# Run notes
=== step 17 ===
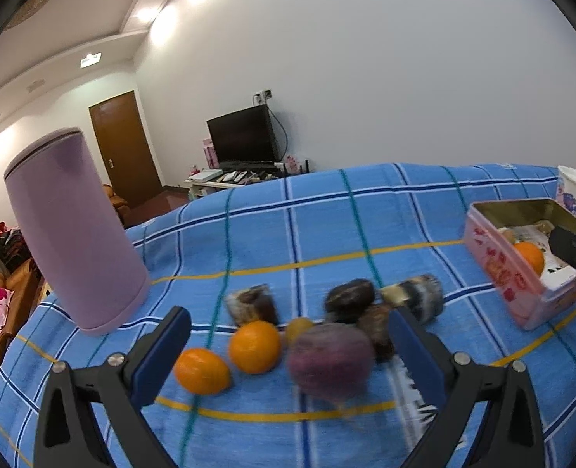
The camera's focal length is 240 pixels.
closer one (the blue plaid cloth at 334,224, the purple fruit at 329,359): the purple fruit
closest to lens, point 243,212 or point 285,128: point 243,212
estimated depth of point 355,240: 10.1 inches
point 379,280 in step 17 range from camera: 8.4 inches
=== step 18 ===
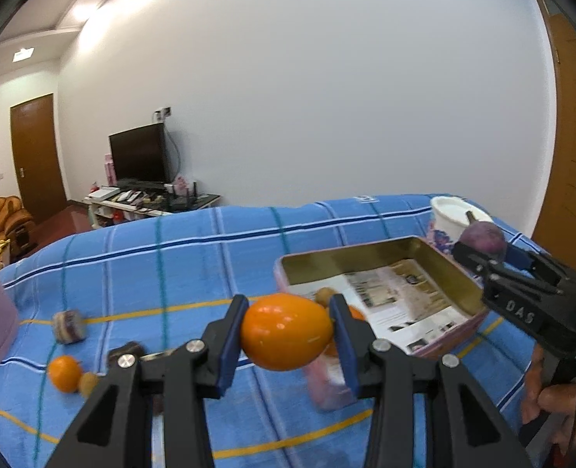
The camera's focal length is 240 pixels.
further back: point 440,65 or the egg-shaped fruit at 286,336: point 440,65
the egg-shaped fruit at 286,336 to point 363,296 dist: 7.6 inches
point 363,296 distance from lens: 10.1 inches
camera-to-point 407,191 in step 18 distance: 44.3 inches
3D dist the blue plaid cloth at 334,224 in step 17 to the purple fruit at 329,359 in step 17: 7.1 inches
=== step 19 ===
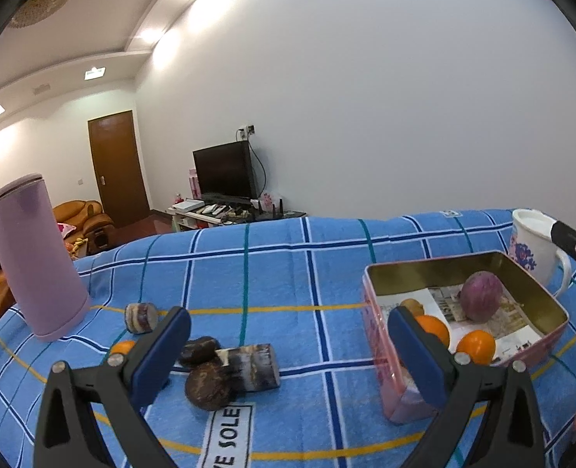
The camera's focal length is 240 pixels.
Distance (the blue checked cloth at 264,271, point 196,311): 3.8 inches
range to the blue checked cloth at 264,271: 11.2 inches
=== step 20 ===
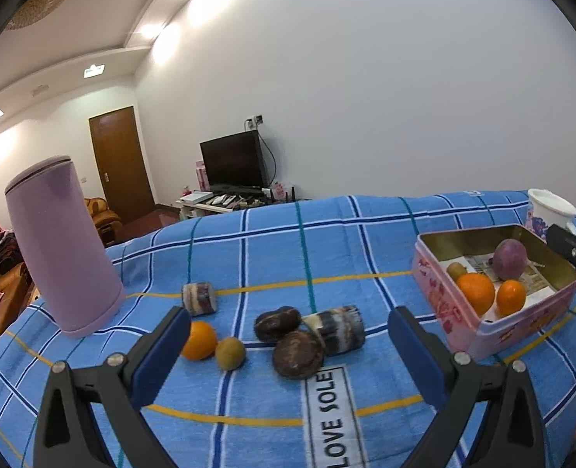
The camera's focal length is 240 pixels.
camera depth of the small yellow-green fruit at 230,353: 6.8 inches
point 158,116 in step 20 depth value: 110.5 inches
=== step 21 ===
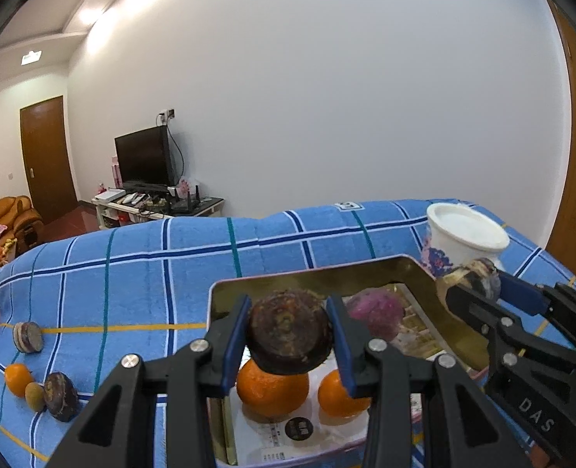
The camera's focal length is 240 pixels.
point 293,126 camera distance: 45.4 inches
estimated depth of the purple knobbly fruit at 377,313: 6.3 inches
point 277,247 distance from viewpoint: 10.0 inches
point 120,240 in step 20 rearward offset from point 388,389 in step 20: 101.2 inches
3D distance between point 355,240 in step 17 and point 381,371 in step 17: 5.9 inches
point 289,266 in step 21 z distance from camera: 9.8 inches
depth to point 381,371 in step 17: 5.3 inches
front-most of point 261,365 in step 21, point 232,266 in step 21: point 261,365 in step 21
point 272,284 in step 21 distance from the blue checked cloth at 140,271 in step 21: 5.9 inches
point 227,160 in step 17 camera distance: 81.0 inches
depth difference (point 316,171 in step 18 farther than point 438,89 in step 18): 17.5 inches
